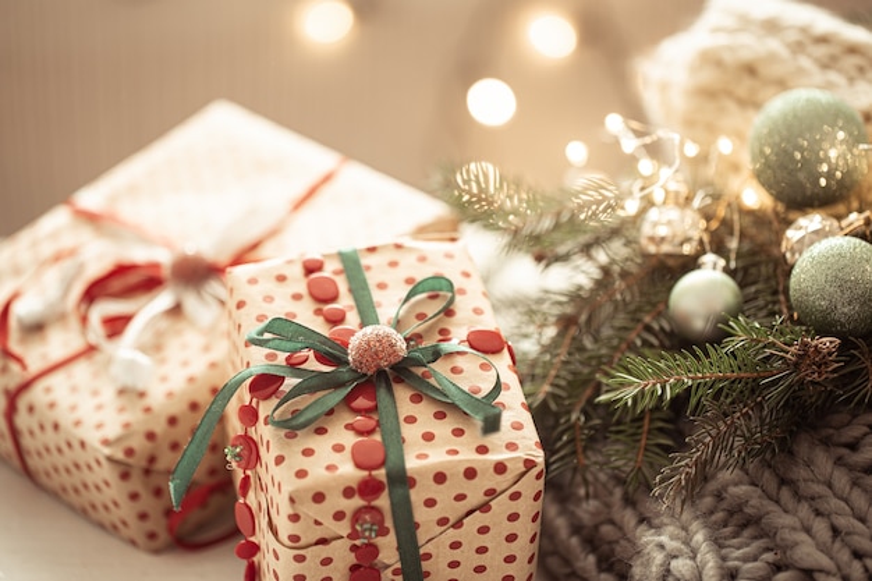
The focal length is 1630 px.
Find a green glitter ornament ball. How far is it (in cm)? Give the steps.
Position in the image: (808, 148)
Opposite edges: (776, 96), (840, 199)
Apparent span = √((840 − 776)² + (199 − 96)²) = 121 px
True span ≈ 6.0 cm
Depth = focal length × true span ÷ apparent span = 1630 × 6.0 ÷ 121 = 80.8 cm
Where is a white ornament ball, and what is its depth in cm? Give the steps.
Position in the image: (704, 304)
Opposite edges: (680, 333), (727, 275)
Apparent span = √((727 − 680)² + (333 − 275)²) = 75 px
True span ≈ 3.7 cm
Depth = focal length × true span ÷ apparent span = 1630 × 3.7 ÷ 75 = 80.4 cm
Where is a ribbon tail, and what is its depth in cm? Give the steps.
Position in the image: (209, 428)
Opposite edges: (170, 498), (257, 365)
Apparent span = √((257 − 170)² + (498 − 365)²) = 159 px
True span ≈ 7.3 cm
Depth = focal length × true span ÷ apparent span = 1630 × 7.3 ÷ 159 = 74.8 cm
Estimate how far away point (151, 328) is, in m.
0.875
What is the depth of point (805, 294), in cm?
75.6
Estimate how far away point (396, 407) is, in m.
0.742
